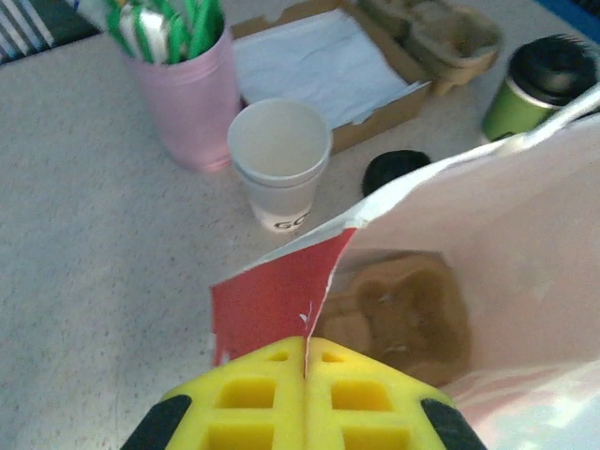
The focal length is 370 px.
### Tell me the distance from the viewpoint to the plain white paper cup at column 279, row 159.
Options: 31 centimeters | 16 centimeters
31 centimeters

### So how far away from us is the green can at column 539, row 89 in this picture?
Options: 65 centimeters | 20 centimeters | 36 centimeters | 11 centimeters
36 centimeters

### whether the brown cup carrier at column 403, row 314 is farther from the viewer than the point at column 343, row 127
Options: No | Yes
No

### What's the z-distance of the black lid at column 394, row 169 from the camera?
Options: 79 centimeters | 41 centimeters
41 centimeters

